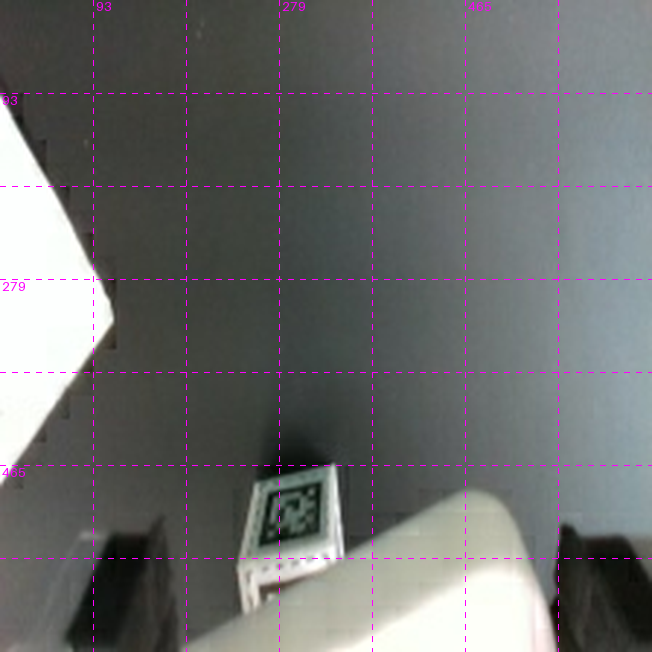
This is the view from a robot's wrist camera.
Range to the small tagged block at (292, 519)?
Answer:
0.154 m.
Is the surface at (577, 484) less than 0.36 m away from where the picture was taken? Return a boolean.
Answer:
True
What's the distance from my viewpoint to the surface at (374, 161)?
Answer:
0.152 m.
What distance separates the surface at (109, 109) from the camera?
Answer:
0.151 m.
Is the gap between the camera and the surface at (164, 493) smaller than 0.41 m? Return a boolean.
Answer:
True
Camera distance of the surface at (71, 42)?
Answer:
0.148 m.
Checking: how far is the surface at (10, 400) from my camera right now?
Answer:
0.167 m.
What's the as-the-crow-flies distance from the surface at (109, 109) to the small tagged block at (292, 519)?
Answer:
0.097 m.
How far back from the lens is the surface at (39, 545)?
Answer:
0.177 m.
